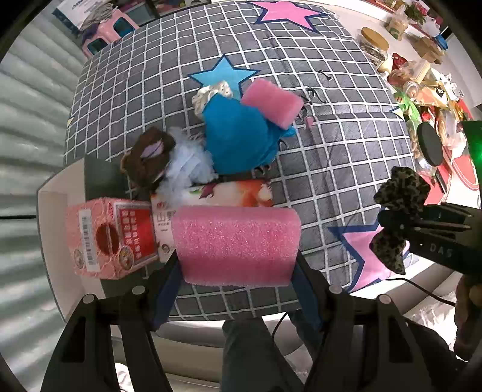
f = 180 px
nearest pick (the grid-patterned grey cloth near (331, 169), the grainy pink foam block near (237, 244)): The grainy pink foam block
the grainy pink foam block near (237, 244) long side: 6.7 centimetres
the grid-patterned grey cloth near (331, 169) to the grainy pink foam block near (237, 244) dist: 21.8 centimetres
